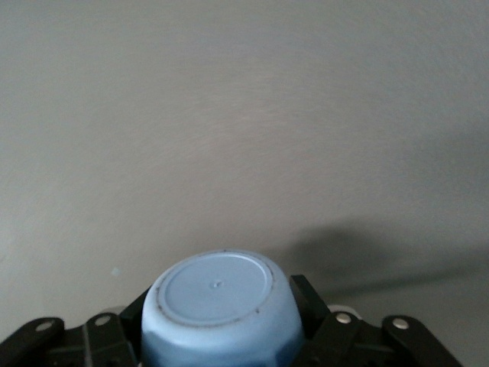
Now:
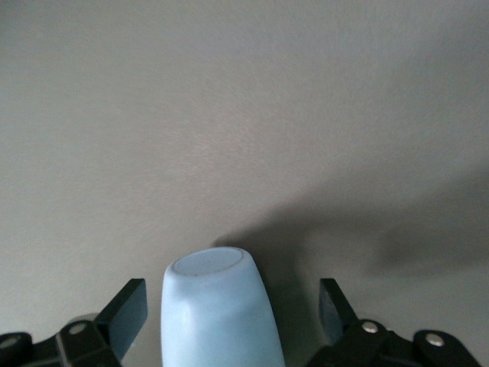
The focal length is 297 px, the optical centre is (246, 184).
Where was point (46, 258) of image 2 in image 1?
[57, 166]
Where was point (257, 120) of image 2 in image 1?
[323, 57]
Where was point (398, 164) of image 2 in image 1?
[466, 133]
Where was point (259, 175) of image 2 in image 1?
[308, 118]
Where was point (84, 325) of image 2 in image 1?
on the gripper
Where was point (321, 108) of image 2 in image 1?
[397, 57]
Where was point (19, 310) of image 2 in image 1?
[17, 215]
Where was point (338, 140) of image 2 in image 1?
[406, 95]
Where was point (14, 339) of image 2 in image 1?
on the gripper
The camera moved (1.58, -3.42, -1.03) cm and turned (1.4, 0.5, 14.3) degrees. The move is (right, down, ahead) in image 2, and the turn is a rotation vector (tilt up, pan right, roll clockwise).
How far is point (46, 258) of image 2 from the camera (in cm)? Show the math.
Same point in image 1: (57, 166)
Lens distortion: small
Without the rotation = (57, 166) rotated by (-1.4, -0.5, -14.3) degrees = (56, 221)
Parallax in y = 221 − 258 = -37 px
Pixels from centre = 221 − 184 = 37 px
Depth = (focal length × move down − pixels from centre × move ahead) ÷ parallax = (297 × (-3.42) − 37 × (-1.03)) ÷ (-37) = (-1015.74 − (-38.11)) ÷ (-37) = -977.63 ÷ (-37) = 26.4 cm
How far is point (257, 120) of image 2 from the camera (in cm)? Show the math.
Same point in image 1: (323, 57)
Lens distortion: small
Without the rotation = (323, 57) rotated by (-1.4, -0.5, -14.3) degrees = (287, 51)
Parallax in y = 51 − 120 = -69 px
Pixels from centre = 51 − 184 = -133 px
Depth = (focal length × move down − pixels from centre × move ahead) ÷ parallax = (297 × (-3.42) − (-133) × (-1.03)) ÷ (-69) = (-1015.74 − 136.99) ÷ (-69) = -1152.73 ÷ (-69) = 16.7 cm
